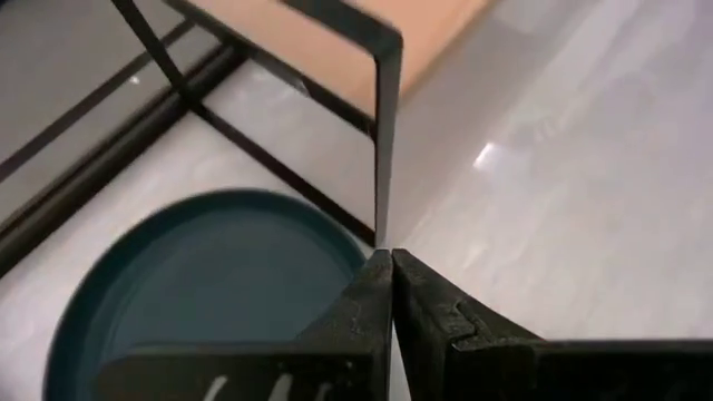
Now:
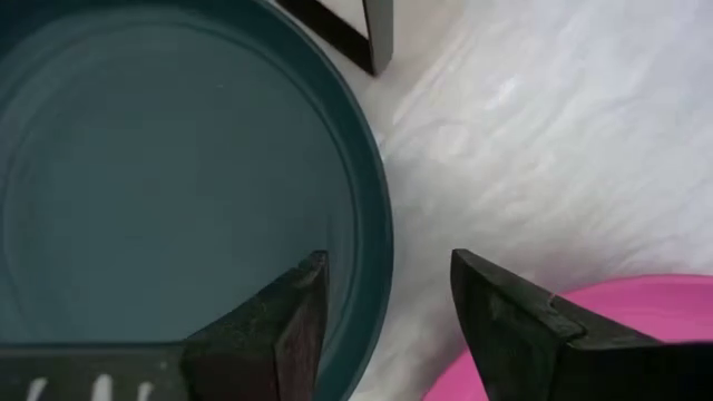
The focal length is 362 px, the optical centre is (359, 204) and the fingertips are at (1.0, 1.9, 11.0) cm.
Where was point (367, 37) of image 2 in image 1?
[373, 229]
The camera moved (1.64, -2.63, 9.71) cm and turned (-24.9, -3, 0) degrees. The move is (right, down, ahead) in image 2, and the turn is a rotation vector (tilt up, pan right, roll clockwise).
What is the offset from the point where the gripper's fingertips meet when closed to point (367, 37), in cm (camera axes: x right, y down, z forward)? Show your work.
In image 1: (373, 229)
Lens distortion: small
Corrected for the turn = (373, 229) rotated by (24.9, 3, 0) degrees = (394, 65)
Parallax in y = 65 − 37 = 28 px
Pixels from centre = 65 − 204 = -139 px
Depth = (focal length × move down − pixels from centre × move ahead) ÷ parallax = (362 × (-2.63) − (-139) × 9.71) ÷ 28 = (-952.06 − (-1349.69)) ÷ 28 = 397.63 ÷ 28 = 14.2 cm
Right of the camera = (x − centre x) × depth ÷ focal length = (367 − 359) × 14.2 ÷ 362 = 0.3 cm
Down from the camera = (y − centre y) × depth ÷ focal length = (37 − 204) × 14.2 ÷ 362 = -6.6 cm
Offset = (right, down, depth) − fingertips = (0.3, -6.6, 14.2) − (1.0, 1.9, 11.0) = (-0.7, -8.5, 3.2) cm
Between the fingers? no
